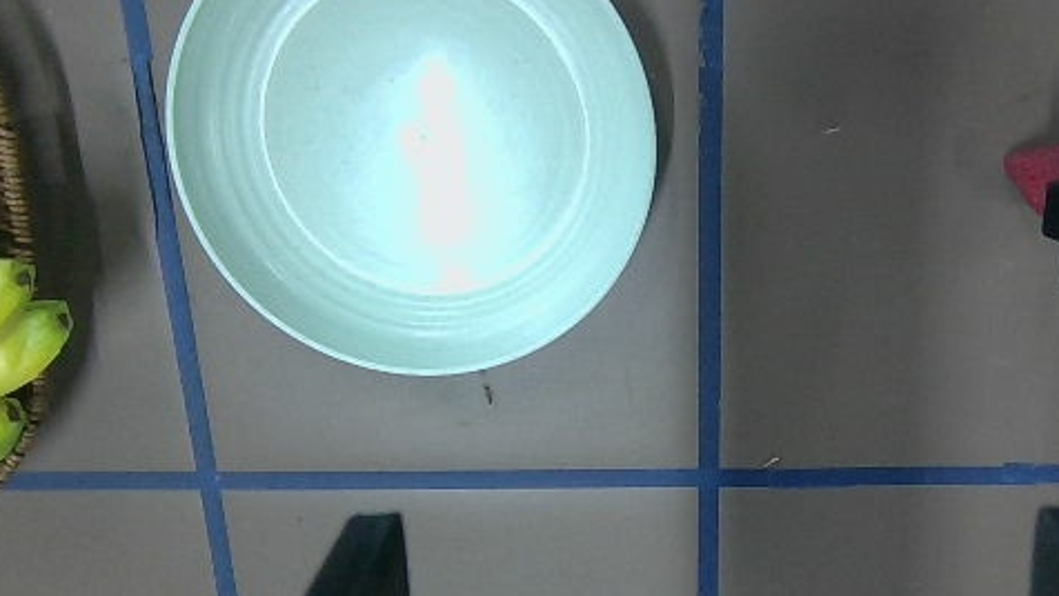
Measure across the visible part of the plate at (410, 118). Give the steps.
Actual size ≈ 19.4 cm
Edges: (167, 128), (652, 128)
Size in pixels = 652 - 167 = 485 px
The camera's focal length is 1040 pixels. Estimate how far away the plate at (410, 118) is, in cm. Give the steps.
Depth = focal length · actual size / size in pixels = 1040 · 19.4 / 485 = 41.6 cm
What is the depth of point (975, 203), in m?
0.444
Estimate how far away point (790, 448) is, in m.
0.484
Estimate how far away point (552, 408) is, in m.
0.480
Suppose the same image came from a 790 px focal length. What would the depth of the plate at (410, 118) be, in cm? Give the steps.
Depth = focal length · actual size / size in pixels = 790 · 19.4 / 485 = 31.6 cm
